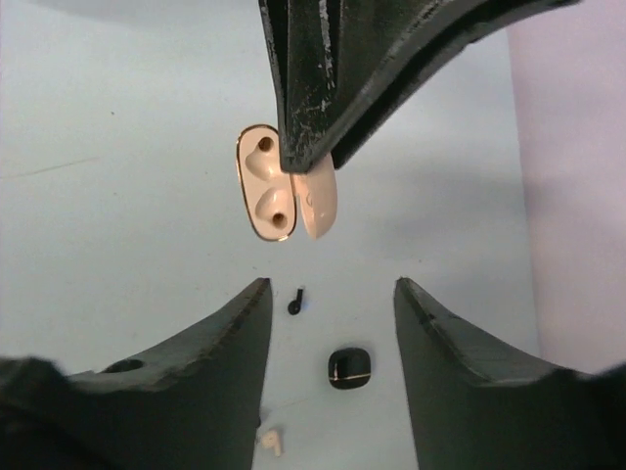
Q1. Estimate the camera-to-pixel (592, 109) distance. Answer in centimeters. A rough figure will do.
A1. Roughly 60 centimetres

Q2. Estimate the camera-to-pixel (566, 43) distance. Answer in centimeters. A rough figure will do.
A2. Roughly 63 centimetres

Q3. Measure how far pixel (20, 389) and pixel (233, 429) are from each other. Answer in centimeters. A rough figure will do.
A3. Roughly 6 centimetres

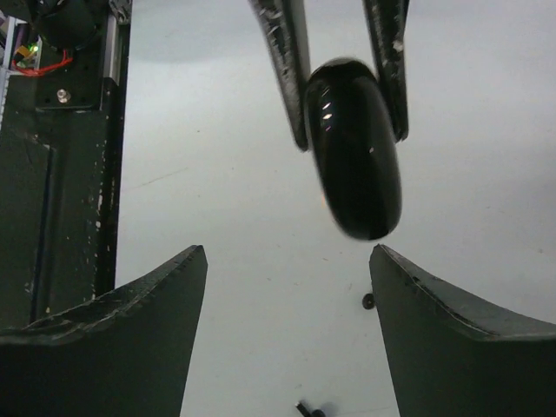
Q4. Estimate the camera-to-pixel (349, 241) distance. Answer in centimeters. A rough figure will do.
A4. Roughly 40 centimetres

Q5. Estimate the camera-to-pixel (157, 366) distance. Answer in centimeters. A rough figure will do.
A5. Roughly 9 centimetres

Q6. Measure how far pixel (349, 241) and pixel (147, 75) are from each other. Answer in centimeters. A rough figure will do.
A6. Roughly 30 centimetres

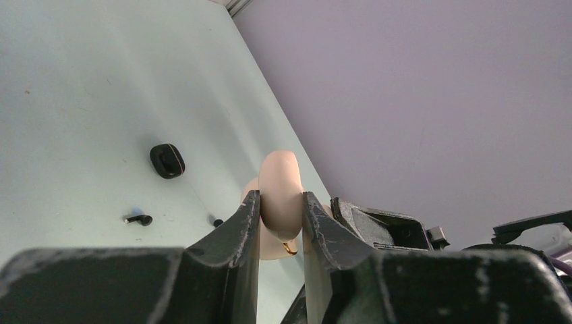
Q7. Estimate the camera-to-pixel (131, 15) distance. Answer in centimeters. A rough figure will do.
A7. Roughly 52 centimetres

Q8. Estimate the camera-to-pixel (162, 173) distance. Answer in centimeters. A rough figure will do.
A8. Roughly 42 centimetres

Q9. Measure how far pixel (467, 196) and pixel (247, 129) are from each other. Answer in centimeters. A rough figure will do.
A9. Roughly 58 centimetres

